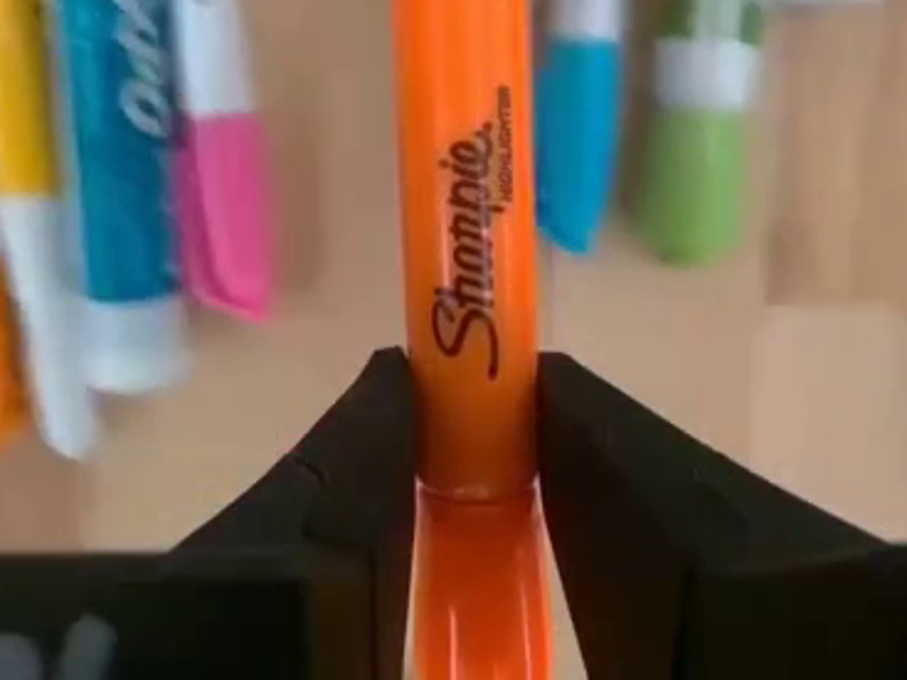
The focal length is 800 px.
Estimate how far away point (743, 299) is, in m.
0.16
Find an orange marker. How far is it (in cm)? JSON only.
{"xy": [464, 215], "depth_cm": 9.5}
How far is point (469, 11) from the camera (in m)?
0.09
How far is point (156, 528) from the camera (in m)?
0.16
